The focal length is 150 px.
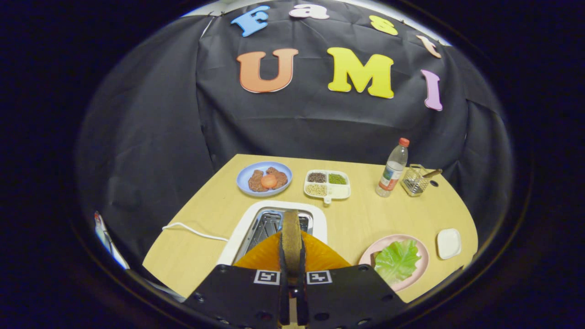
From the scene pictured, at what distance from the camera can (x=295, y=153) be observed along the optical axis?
0.783m

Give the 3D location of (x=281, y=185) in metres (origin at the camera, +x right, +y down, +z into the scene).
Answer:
(-0.051, 0.070, 0.481)

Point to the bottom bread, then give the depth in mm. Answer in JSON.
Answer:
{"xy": [374, 262], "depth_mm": 219}

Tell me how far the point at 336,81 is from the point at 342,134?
1.037ft

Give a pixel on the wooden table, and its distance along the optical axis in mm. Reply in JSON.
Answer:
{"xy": [356, 219], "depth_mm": 364}

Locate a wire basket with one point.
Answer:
(415, 180)

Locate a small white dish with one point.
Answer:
(449, 243)

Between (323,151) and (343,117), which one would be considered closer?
(343,117)

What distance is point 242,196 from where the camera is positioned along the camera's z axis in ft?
1.484

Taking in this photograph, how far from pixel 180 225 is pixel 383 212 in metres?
0.628

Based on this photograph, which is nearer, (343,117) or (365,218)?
(365,218)

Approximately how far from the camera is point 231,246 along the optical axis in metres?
0.133

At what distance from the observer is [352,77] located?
1.813ft

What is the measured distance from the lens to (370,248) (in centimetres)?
24.6

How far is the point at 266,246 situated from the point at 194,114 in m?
0.821

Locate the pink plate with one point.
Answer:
[417,242]

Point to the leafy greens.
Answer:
(397,261)

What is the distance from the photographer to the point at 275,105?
2.163ft

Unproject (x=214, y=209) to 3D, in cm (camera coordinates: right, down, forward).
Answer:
(-25.9, 15.2, 39.2)

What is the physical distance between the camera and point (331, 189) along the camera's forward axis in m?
0.465

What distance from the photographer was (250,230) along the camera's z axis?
0.547 ft

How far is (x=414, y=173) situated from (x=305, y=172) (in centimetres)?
43.8

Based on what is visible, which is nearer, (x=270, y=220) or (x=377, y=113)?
(x=270, y=220)
